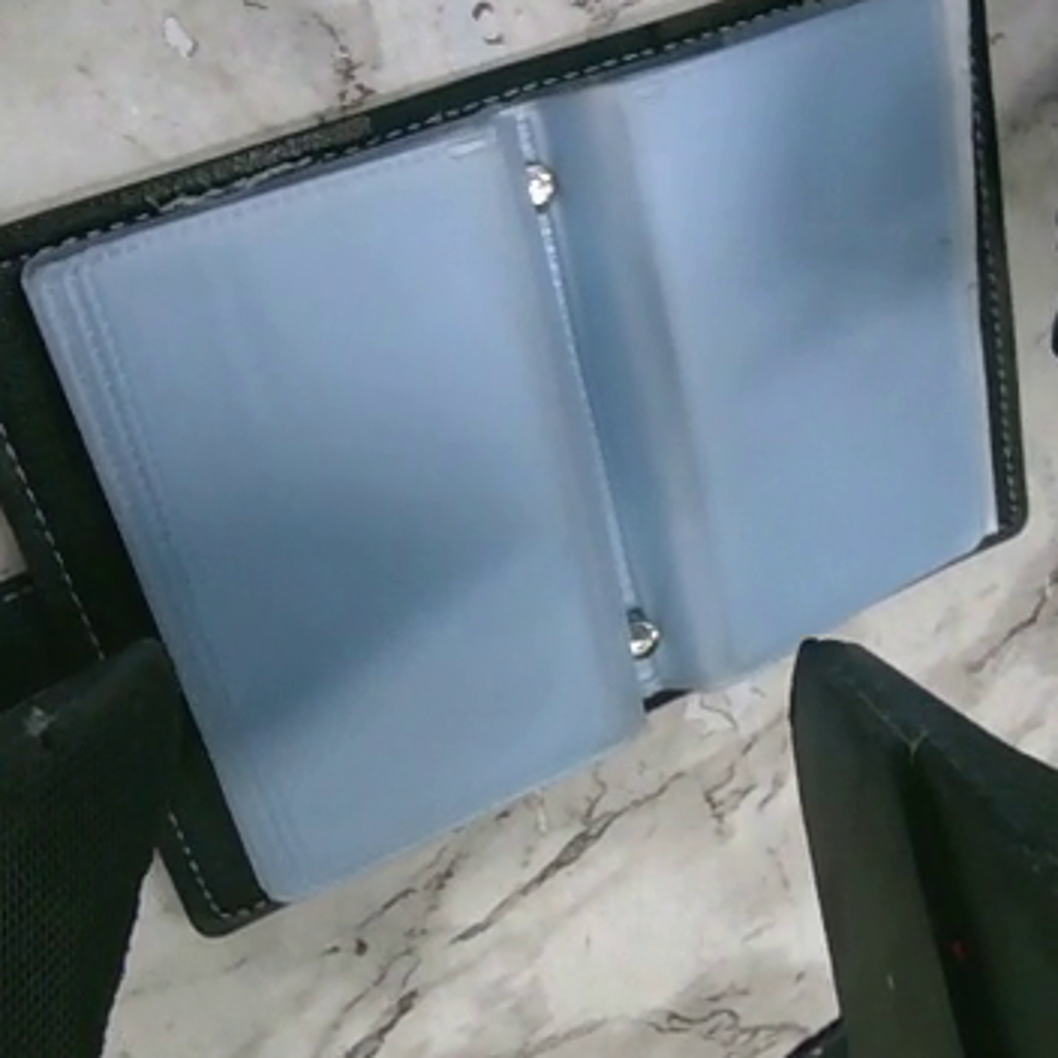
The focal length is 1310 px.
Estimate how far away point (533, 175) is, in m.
0.176
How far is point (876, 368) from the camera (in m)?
0.205
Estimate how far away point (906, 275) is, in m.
0.201
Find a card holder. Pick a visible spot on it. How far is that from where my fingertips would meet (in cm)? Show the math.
Where the fingertips would meet: pixel (483, 669), depth: about 14.9 cm
Card holder: pixel (434, 437), depth: about 17.3 cm
Forward = object depth - fingertip depth = 17.3 - 14.9 = 2.4 cm
Right of the fingertips: about -0.8 cm
Down from the fingertips: about -2.8 cm
Total distance = sqrt(forward^2 + right^2 + down^2) = sqrt(2.4^2 + (-0.8)^2 + (-2.8)^2) = 3.8 cm
